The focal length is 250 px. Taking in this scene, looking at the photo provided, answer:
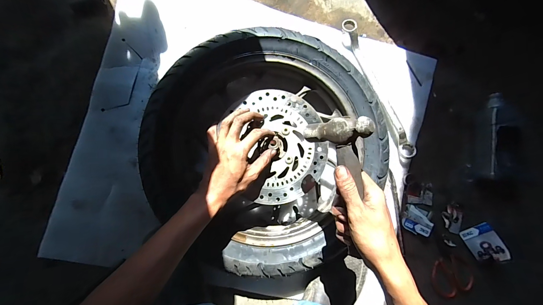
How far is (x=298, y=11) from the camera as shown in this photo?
1.999 ft

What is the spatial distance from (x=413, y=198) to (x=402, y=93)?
25.7cm

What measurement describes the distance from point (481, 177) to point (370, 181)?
0.443 metres

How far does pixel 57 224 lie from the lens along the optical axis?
0.494m

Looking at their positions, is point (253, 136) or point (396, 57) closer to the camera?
point (253, 136)

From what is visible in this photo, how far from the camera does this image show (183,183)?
0.489 meters

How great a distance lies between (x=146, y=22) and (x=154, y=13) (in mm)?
27

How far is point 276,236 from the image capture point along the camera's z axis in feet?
1.609

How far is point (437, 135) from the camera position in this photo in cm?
64.1

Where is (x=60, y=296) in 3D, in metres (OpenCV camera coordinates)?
(-0.427, 0.293, 0.509)

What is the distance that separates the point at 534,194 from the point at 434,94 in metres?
0.579

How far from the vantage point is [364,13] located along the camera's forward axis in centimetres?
62.8

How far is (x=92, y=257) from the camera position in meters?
0.501

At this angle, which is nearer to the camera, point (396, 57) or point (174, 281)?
point (174, 281)

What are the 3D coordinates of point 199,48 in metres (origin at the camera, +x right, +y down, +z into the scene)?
(-0.140, -0.202, 0.487)

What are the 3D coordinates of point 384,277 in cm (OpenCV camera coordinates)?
(13.8, 15.3, 30.8)

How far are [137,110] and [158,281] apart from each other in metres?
0.372

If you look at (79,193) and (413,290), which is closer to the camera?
(413,290)

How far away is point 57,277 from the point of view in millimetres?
516

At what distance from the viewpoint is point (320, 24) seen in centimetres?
61.6

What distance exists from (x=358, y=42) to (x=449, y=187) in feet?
1.385

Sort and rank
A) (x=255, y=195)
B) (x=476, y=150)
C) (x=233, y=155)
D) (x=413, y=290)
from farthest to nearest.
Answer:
(x=476, y=150), (x=255, y=195), (x=233, y=155), (x=413, y=290)

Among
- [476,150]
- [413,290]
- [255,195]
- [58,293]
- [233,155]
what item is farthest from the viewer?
[476,150]
